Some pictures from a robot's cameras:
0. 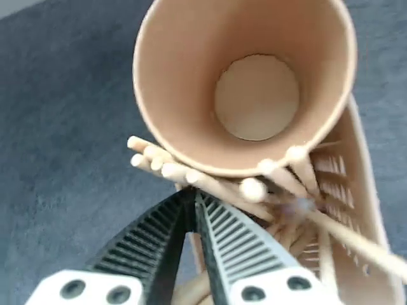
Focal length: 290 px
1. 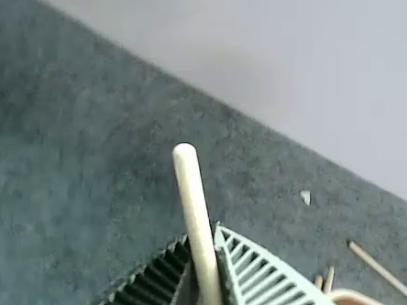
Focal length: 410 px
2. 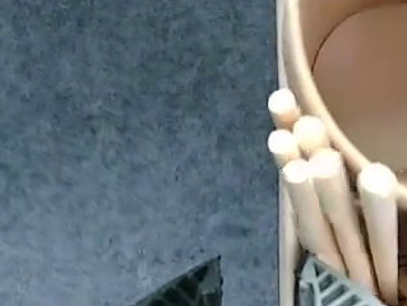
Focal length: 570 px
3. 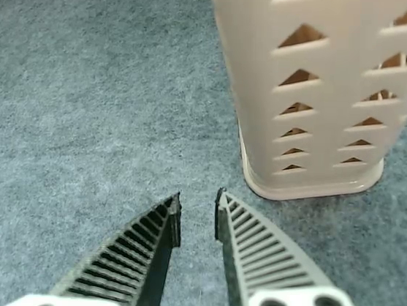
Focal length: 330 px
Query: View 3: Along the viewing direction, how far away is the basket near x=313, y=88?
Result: 10.5cm
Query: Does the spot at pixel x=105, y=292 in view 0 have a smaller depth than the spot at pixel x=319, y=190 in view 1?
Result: yep
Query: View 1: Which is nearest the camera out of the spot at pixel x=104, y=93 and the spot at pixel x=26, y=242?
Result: the spot at pixel x=26, y=242
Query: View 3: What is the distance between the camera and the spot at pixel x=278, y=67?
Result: 9.6cm
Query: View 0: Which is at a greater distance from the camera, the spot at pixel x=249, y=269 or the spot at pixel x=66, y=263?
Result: the spot at pixel x=66, y=263
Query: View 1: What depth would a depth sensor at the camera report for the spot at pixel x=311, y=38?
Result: 30.0cm
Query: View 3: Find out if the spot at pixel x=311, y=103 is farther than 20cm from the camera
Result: nope
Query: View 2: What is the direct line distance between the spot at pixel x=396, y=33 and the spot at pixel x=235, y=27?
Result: 5.9cm
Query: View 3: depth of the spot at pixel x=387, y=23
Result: 8.5cm
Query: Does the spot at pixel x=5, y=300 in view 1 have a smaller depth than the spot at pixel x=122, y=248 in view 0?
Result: nope
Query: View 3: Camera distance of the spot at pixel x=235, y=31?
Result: 8.8cm
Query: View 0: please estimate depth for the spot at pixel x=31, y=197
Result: 30.9cm
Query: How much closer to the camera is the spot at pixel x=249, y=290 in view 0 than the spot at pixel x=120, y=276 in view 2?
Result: 15.8cm
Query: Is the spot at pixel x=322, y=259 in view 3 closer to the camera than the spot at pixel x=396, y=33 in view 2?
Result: yep
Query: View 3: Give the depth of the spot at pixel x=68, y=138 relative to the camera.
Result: 23.4cm
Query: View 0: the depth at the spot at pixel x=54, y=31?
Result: 31.3cm
